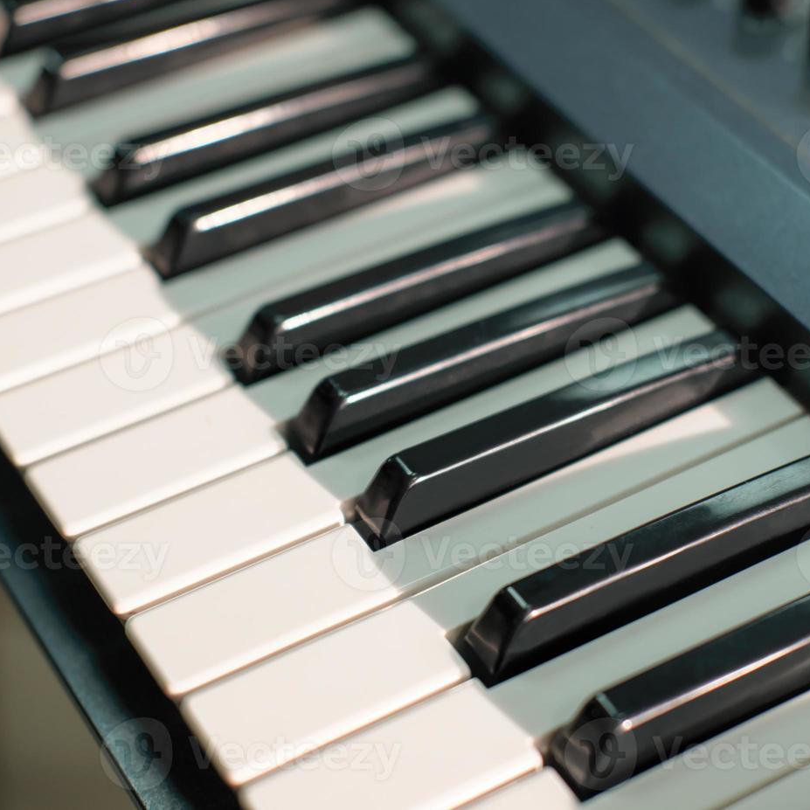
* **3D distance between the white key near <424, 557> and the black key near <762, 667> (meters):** 0.06
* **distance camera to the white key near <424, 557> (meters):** 0.38
